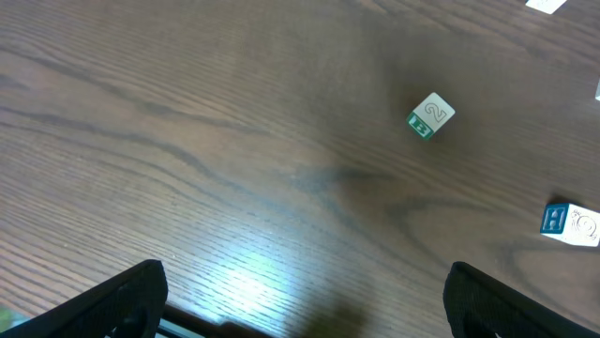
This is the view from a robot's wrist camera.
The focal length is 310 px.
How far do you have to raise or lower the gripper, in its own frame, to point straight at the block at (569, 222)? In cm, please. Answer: down 8.9
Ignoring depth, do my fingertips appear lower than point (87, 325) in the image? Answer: no
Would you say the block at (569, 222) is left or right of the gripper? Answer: right
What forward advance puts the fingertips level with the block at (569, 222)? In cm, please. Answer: 15.1
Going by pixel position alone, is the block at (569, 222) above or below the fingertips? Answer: above
